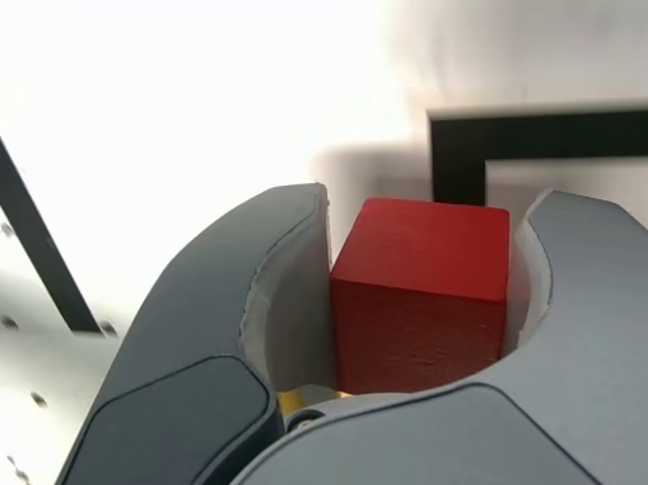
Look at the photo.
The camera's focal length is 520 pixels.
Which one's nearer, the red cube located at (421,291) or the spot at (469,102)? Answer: the red cube located at (421,291)
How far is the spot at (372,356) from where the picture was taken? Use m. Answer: about 0.124 m
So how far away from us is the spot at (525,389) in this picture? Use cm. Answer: about 6.2 cm
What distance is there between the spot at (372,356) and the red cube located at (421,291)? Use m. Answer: about 0.022 m
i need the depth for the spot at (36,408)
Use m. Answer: about 0.329 m
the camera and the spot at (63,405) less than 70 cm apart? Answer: yes
